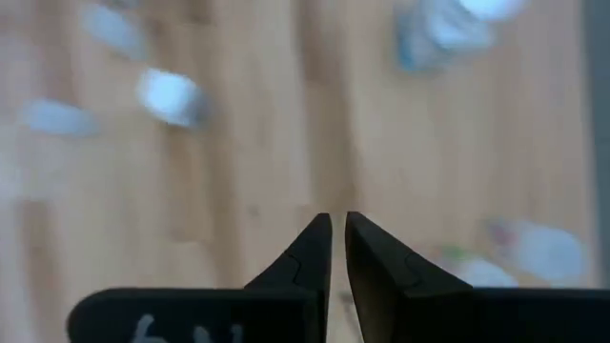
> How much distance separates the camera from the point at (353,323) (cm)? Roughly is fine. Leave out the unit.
39
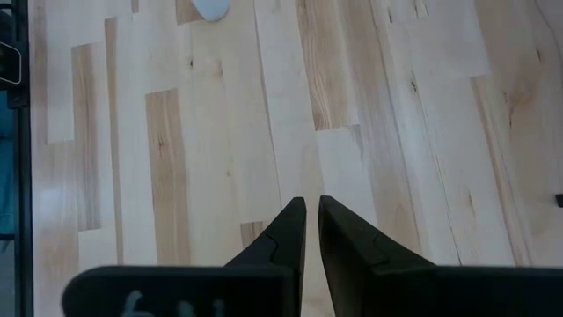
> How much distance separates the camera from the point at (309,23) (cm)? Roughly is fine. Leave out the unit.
30
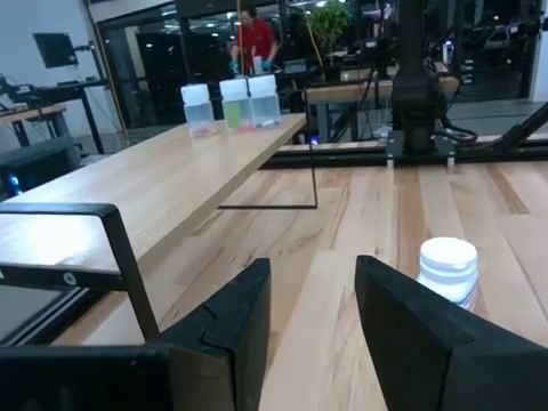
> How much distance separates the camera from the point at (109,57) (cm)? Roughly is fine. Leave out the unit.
357
